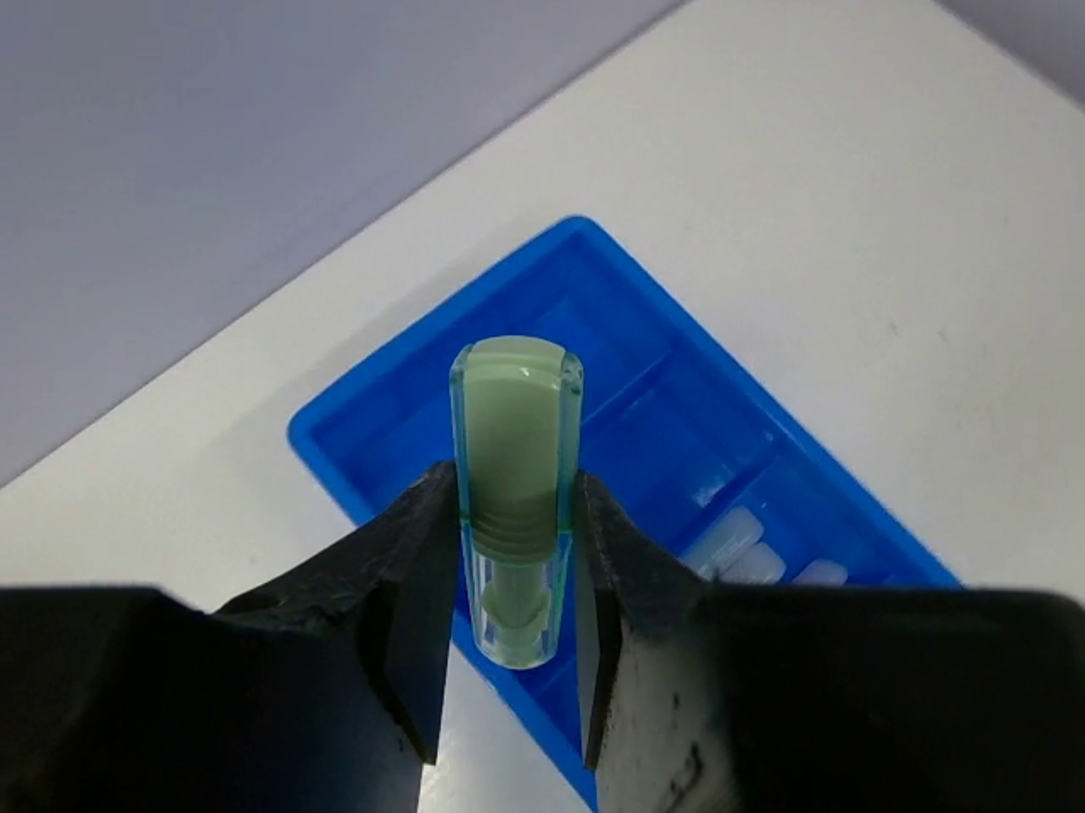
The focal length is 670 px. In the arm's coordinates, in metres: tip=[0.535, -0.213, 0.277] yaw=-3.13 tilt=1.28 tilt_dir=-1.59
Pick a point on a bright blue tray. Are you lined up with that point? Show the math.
Bright blue tray: at (341, 444)
Where the gripper would land, going straight down: (515, 486)
Error right in the image ≈ -0.086 m
Error up in the image ≈ 0.080 m
Image right, in the arm's axes = (cos(yaw), sin(yaw)) = (cos(-3.13), sin(-3.13)) = (-1.000, -0.012)
Image up, in the arm's axes = (-sin(yaw), cos(yaw)) = (0.012, -1.000)
Move = error right × image right + error up × image up = -0.086 × (-1.000, -0.012) + 0.080 × (0.012, -1.000) = (0.087, -0.079) m
New position = tip + move = (0.535, -0.213) + (0.087, -0.079) = (0.622, -0.292) m
Distance to move = √(0.087² + (-0.079)²) = 0.118 m
Lined up (within 0.02 m)? 0.118 ≥ 0.02, so no
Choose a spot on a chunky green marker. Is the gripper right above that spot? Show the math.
Chunky green marker: at (512, 441)
Where the gripper would land, going straight down: (515, 486)
Error right in the image ≈ -0.001 m
Error up in the image ≈ 0.005 m
Image right, in the arm's axes = (cos(yaw), sin(yaw)) = (cos(-3.13), sin(-3.13)) = (-1.000, -0.012)
Image up, in the arm's axes = (-sin(yaw), cos(yaw)) = (0.012, -1.000)
Move = error right × image right + error up × image up = -0.001 × (-1.000, -0.012) + 0.005 × (0.012, -1.000) = (0.001, -0.005) m
New position = tip + move = (0.535, -0.213) + (0.001, -0.005) = (0.536, -0.218) m
Distance to move = √(0.001² + (-0.005)²) = 0.005 m
Lined up (within 0.02 m)? 0.005 < 0.02, so yes
